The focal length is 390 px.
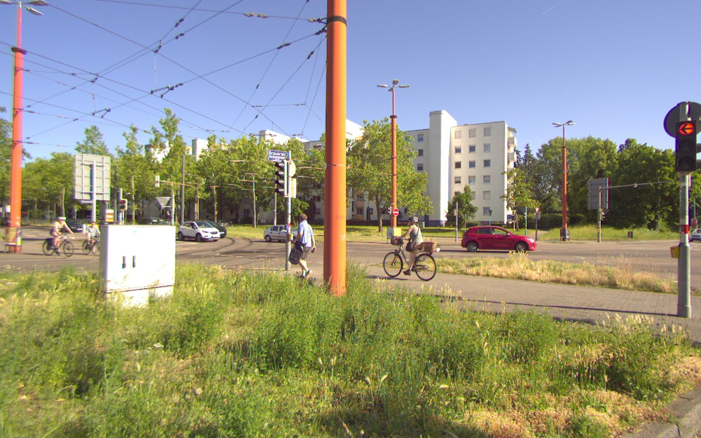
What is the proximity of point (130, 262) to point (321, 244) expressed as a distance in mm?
3351

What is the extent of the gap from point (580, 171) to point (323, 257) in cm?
8297

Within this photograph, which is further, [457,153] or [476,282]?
[457,153]

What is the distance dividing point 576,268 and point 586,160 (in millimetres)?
78534

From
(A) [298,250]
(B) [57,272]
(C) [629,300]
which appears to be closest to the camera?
(C) [629,300]

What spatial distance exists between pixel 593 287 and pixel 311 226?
23.6 feet

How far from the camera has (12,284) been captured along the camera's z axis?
7864 millimetres

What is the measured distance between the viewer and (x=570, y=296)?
7838 mm

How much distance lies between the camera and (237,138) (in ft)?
179

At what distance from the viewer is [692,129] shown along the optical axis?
21.3ft

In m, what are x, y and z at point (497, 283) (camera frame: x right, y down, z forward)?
(3.66, 1.53, 9.61)

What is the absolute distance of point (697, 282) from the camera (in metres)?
9.86

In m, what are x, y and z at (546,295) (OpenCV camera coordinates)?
(4.10, 1.53, 8.07)

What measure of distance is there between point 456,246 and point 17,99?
24.5 m

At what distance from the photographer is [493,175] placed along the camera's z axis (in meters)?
69.6

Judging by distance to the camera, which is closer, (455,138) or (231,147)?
(231,147)

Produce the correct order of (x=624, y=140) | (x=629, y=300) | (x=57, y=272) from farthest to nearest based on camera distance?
(x=624, y=140)
(x=57, y=272)
(x=629, y=300)

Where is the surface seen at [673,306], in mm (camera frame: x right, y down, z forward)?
(5528, 1432, 6571)

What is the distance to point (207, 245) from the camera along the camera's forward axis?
83.7ft

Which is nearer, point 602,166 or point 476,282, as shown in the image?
point 476,282

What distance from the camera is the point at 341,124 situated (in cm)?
785

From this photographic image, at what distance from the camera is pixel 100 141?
56.5 metres

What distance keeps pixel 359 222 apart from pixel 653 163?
4785 centimetres
